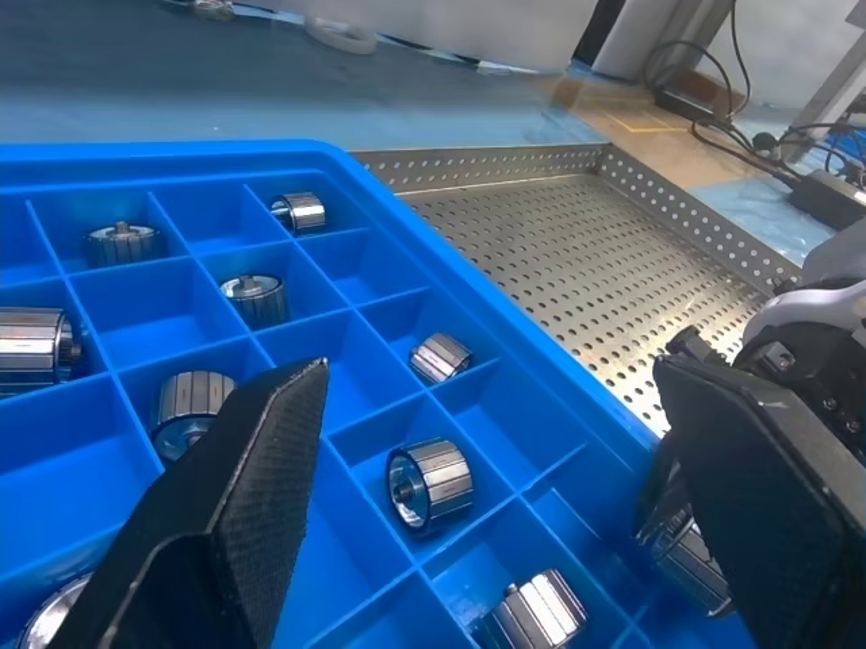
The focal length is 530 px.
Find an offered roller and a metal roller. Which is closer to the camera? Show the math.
Offered roller: at (257, 296), depth ≈ 23.8 cm
Metal roller: at (428, 479), depth ≈ 19.2 cm
Depths: 19.2 < 23.8
Answer: metal roller
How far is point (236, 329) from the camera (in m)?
0.22
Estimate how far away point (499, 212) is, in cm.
46.2
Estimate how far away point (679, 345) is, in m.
0.25
